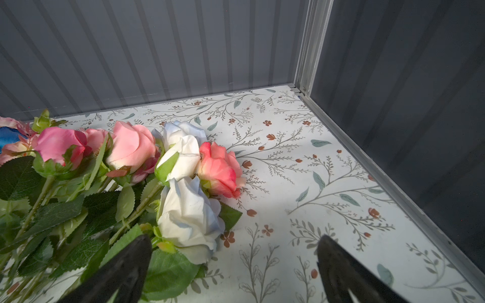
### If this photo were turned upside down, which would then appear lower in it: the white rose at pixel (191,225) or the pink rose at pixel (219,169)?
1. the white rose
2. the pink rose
2

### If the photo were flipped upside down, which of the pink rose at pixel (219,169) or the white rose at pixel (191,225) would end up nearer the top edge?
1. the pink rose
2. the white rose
2

